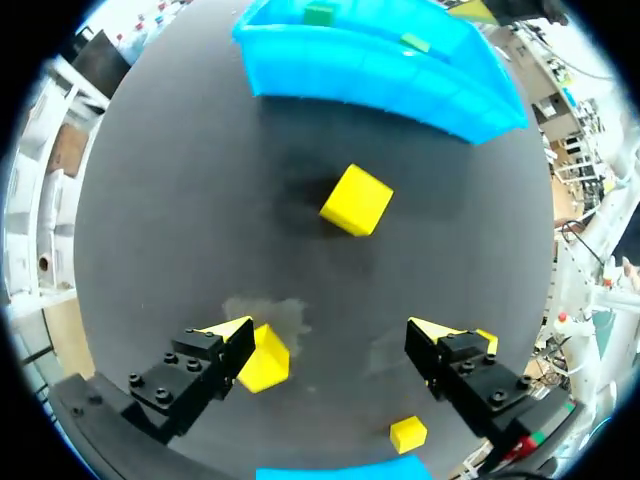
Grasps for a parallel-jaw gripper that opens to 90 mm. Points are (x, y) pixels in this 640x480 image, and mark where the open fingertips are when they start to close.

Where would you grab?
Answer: [[316, 184], [382, 226]]

